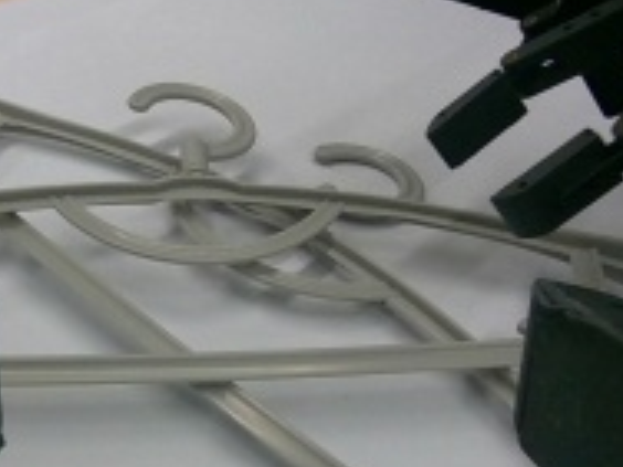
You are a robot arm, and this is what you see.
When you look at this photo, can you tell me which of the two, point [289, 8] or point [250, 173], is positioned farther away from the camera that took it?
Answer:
point [289, 8]
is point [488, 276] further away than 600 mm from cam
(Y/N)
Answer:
N
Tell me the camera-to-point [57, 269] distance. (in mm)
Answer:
276
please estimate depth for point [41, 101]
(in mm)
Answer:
399
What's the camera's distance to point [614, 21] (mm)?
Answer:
305
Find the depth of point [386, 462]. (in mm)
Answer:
243
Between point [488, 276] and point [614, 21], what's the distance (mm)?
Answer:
113
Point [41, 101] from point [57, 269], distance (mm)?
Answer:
162
